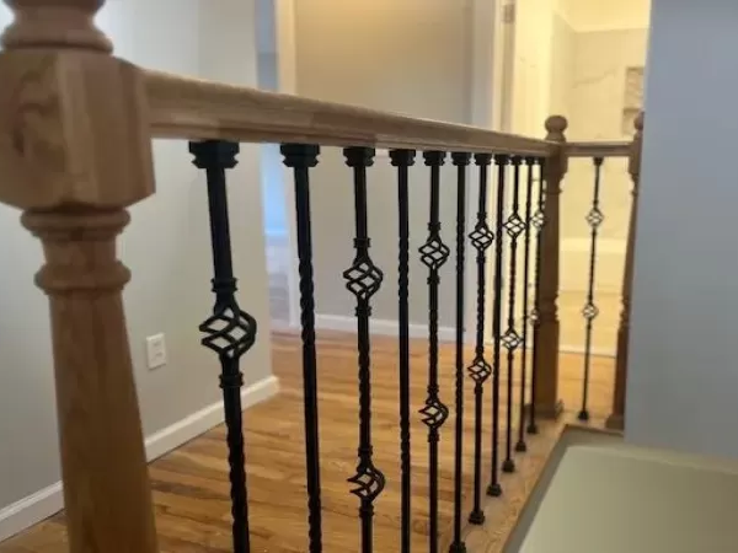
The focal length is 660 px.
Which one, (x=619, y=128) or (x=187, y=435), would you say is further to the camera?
(x=619, y=128)

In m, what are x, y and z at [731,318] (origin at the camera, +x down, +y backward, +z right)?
(0.14, -2.14, 1.19)

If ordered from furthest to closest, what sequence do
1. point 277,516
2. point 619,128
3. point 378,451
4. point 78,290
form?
point 619,128 → point 378,451 → point 277,516 → point 78,290

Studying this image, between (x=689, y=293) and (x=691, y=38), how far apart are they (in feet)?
2.66

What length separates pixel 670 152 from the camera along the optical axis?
2.11m

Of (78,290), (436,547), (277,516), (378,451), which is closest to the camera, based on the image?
(78,290)

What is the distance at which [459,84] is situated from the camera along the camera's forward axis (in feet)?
10.9

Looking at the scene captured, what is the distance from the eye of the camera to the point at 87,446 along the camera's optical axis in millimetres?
601

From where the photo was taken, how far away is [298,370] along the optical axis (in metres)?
3.12

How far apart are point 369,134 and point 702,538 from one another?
87.1 inches

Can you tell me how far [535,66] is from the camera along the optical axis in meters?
3.89

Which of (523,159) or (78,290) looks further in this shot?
(523,159)

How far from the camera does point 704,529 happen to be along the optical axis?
2.42 meters

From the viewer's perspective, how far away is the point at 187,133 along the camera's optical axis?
25.7 inches

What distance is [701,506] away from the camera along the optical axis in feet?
7.76

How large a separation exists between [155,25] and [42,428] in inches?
49.0

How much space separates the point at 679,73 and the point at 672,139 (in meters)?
0.20

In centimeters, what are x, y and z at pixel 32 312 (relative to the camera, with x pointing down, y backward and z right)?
(10, -186, -92)

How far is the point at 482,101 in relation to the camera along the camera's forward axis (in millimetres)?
3258

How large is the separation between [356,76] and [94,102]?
3133mm

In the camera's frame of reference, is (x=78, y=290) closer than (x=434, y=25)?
Yes

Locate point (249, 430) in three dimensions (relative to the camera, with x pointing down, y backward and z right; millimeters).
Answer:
(564, -2442, -437)

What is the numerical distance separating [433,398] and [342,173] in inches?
92.9
